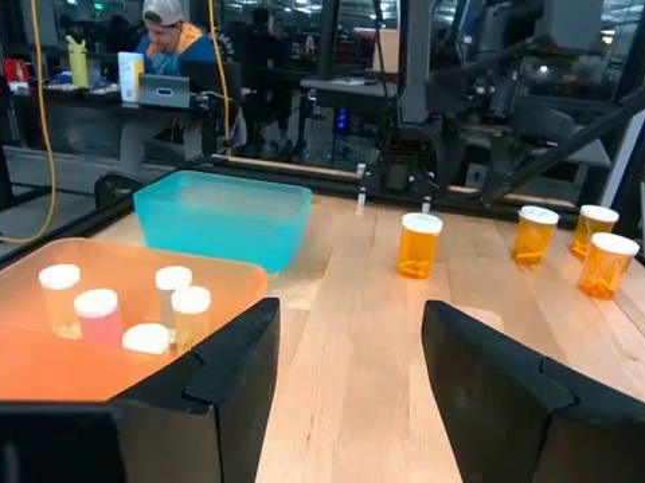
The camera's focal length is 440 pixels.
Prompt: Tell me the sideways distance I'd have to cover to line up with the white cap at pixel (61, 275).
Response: 199mm left

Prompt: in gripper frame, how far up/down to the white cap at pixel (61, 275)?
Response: 75mm down

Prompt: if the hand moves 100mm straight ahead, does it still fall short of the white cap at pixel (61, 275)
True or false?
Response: true

